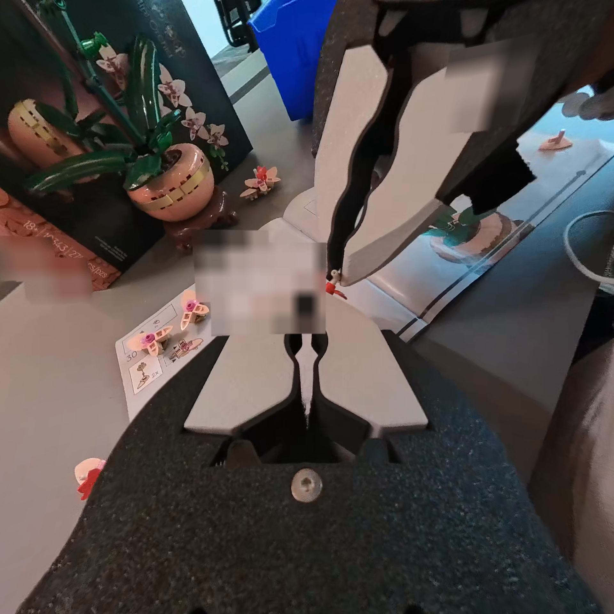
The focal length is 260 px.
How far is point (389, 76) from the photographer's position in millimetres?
94

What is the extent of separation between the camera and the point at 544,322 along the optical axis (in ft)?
0.458

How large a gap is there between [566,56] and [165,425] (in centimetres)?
14.2

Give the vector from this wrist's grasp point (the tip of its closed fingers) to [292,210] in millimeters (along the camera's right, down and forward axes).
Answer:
(-14, -87, 111)

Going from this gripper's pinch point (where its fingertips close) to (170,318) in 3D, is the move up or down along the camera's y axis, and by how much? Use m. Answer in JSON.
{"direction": "down", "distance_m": 0.020}

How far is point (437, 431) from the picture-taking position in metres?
0.063

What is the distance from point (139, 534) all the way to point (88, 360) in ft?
0.855

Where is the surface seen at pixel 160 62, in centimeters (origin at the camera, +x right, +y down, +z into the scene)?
(-14.3, -23.9, 25.2)

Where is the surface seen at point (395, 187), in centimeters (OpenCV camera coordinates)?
(3.4, -4.6, 9.9)

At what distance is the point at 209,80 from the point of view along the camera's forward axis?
11.38 inches

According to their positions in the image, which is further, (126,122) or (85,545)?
(126,122)

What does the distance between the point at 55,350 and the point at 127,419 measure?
148mm

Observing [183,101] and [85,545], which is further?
[183,101]

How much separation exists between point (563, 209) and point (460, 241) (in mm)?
65

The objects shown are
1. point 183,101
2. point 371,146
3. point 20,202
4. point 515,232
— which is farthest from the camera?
point 183,101

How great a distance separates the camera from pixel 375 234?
107 millimetres

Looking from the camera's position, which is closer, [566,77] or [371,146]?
[566,77]

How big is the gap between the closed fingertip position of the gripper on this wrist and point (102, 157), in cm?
21.7

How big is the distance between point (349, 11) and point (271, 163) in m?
0.247

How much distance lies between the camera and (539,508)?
0.106 metres

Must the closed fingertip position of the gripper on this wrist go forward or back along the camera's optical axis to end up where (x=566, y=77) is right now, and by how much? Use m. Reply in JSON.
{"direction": "back", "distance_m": 0.075}

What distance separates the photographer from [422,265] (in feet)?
0.592

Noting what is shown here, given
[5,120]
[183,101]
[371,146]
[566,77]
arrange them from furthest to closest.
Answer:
[183,101] → [5,120] → [371,146] → [566,77]

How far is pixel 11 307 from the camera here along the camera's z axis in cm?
34.0

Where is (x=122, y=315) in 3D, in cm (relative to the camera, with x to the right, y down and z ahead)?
(-18.5, 0.8, 25.9)

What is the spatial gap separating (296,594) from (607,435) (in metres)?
0.146

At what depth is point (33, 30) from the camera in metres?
0.192
